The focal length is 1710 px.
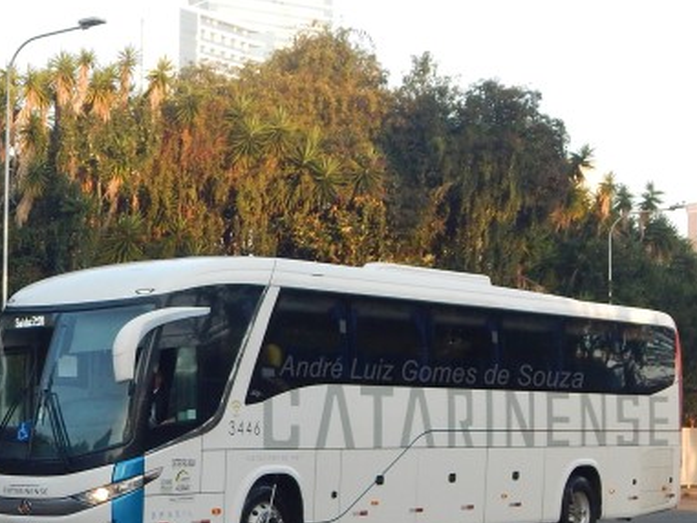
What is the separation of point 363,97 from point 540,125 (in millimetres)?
6602

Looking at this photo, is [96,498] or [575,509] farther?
[575,509]

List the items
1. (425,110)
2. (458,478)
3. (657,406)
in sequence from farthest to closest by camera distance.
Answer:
(425,110), (657,406), (458,478)

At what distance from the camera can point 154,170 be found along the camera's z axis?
43567 millimetres

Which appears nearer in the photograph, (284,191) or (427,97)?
(284,191)

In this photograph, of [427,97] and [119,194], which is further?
[427,97]

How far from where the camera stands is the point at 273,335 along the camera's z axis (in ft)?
60.1

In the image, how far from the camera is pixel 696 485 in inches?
2057

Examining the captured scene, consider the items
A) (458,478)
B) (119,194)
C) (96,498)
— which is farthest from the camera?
(119,194)

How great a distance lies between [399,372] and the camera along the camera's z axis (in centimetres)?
2014

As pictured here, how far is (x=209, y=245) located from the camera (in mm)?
44431

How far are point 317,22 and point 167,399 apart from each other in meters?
45.0

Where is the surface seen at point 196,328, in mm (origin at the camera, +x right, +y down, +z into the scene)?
(-1566, 688, 17544)

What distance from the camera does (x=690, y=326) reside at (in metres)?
59.1

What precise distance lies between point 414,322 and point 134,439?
189 inches

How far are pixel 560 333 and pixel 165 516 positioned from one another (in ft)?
26.2

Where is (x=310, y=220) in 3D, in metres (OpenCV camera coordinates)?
(-1.03, -1.11, 45.88)

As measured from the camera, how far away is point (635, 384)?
24780mm

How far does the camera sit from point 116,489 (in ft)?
54.5

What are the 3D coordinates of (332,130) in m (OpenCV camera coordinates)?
(-0.54, -4.25, 55.55)

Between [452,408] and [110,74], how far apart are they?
2400cm

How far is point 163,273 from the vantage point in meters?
17.6

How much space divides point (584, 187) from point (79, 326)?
149 ft
